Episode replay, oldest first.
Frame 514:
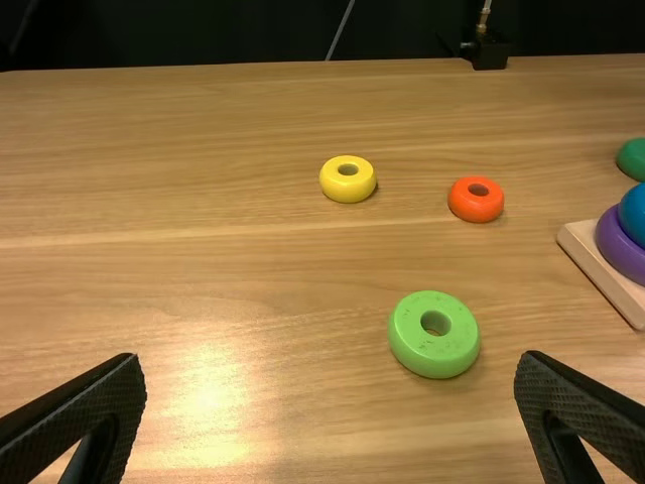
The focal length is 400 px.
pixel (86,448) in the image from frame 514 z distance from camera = 66mm
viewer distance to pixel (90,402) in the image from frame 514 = 67mm
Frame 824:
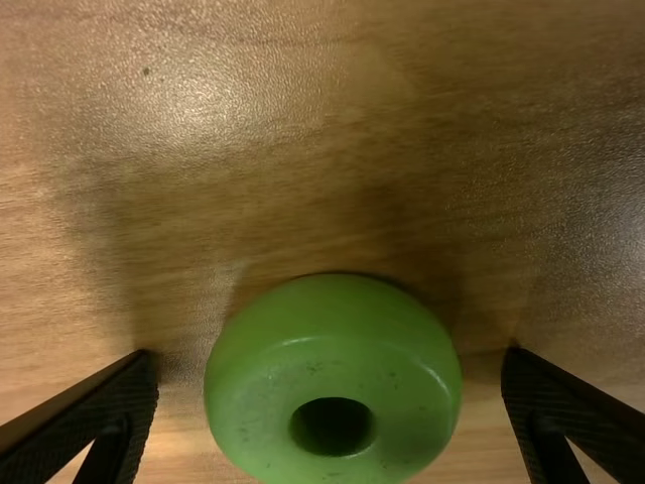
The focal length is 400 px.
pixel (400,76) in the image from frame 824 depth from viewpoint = 63mm
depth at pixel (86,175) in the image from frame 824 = 71mm
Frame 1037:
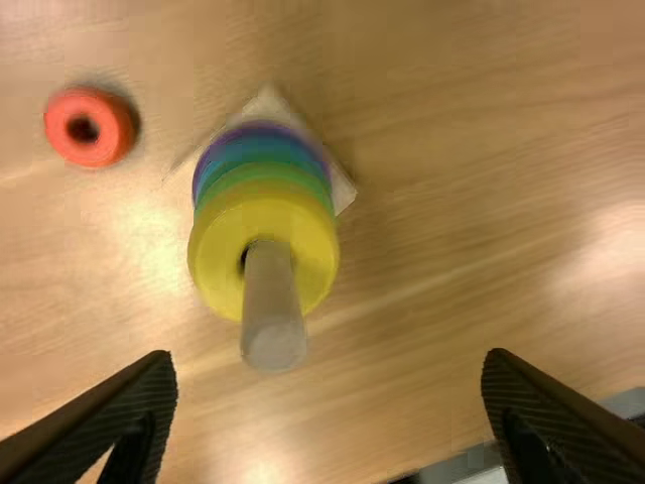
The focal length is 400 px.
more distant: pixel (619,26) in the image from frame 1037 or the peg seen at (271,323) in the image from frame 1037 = pixel (619,26) in the image from frame 1037
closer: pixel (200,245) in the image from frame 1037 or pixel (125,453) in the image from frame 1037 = pixel (125,453) in the image from frame 1037
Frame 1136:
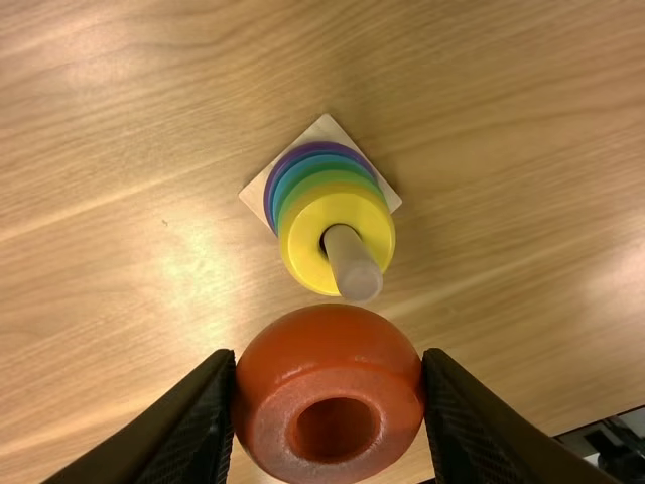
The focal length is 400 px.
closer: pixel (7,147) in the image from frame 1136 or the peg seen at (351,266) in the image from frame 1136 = the peg seen at (351,266) in the image from frame 1136
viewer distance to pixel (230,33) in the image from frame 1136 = 261mm
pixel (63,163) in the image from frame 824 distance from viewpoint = 70mm
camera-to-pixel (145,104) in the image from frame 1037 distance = 227mm
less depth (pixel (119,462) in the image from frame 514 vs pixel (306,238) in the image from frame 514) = pixel (119,462) in the image from frame 514
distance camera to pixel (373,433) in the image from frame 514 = 199mm
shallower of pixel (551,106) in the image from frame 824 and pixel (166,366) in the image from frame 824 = pixel (551,106) in the image from frame 824
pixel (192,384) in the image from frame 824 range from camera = 98mm
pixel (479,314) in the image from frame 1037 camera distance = 318mm
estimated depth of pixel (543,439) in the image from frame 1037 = 64mm
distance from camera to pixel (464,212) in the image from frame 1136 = 310mm
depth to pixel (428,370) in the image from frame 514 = 212mm
